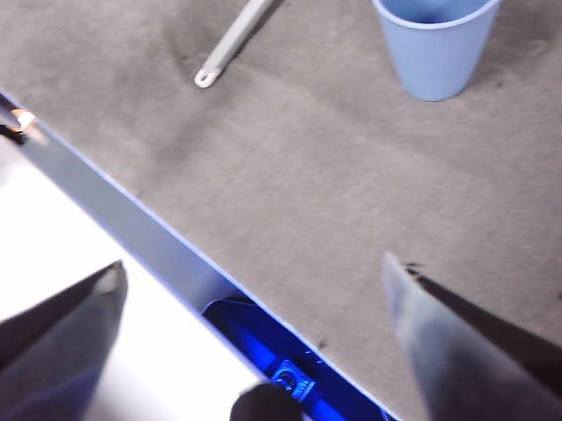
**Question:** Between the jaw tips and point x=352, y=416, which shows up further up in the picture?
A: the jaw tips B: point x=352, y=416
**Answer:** A

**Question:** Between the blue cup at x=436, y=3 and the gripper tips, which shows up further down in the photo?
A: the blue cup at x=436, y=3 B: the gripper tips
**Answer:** B

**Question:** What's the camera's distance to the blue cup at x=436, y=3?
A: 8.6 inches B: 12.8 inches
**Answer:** B

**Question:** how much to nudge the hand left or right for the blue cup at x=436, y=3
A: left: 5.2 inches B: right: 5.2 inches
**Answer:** B

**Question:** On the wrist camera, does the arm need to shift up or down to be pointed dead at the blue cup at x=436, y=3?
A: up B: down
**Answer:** A

